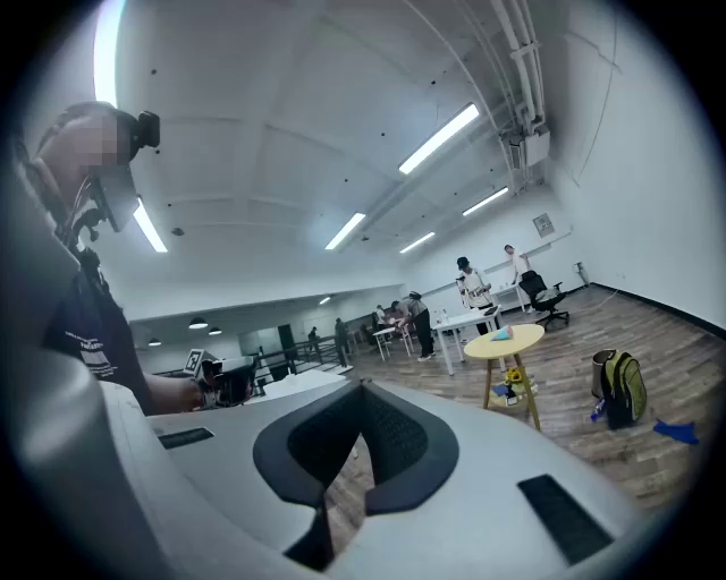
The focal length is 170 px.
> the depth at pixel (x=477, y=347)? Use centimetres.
137
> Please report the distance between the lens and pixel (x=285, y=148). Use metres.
2.56
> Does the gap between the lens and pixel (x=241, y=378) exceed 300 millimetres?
yes
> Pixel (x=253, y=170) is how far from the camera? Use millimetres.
2754
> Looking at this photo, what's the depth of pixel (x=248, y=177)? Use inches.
113
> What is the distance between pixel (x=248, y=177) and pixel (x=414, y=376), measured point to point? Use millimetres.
5476
